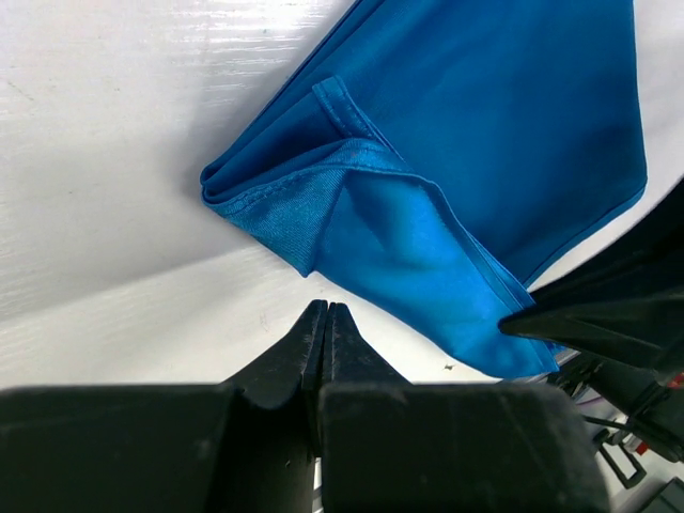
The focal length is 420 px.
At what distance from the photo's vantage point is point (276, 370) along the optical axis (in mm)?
84

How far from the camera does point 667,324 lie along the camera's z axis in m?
0.199

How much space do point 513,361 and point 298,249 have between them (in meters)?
0.177

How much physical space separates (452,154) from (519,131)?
44 millimetres

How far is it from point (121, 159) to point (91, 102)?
17 millimetres

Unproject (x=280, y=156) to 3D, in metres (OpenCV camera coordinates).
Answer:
(-0.023, -0.038, 0.149)

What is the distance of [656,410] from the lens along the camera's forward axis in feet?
1.466

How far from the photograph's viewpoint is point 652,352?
213mm

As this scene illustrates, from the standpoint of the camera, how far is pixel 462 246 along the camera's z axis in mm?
200

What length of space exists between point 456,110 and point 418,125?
2.2 centimetres

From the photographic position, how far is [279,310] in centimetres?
19.4

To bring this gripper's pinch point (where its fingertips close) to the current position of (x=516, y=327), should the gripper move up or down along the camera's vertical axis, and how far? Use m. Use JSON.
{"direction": "down", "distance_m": 0.021}

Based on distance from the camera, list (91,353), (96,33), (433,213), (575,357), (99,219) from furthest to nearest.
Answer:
(575,357), (433,213), (91,353), (99,219), (96,33)

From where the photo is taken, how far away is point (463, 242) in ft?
0.652

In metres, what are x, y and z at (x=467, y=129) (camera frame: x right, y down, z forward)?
(0.057, -0.062, 0.195)

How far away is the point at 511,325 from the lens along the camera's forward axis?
0.786ft

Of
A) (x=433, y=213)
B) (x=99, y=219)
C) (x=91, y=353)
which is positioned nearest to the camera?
(x=99, y=219)

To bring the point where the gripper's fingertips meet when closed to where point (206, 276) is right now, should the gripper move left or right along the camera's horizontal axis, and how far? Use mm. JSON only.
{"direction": "left", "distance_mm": 48}

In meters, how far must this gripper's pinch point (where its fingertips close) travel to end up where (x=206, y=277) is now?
0.051

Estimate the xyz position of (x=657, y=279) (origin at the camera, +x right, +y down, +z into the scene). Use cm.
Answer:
(14.2, 0.8, 18.7)

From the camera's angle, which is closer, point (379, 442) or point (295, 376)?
point (379, 442)

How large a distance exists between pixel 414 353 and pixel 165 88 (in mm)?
222

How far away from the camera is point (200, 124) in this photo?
131 mm

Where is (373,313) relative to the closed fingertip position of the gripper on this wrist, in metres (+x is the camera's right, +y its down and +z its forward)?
(0.022, 0.012, 0.085)

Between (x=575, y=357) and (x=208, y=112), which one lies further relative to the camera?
(x=575, y=357)

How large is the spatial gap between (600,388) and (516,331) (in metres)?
0.357

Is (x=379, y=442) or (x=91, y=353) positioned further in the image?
(x=91, y=353)
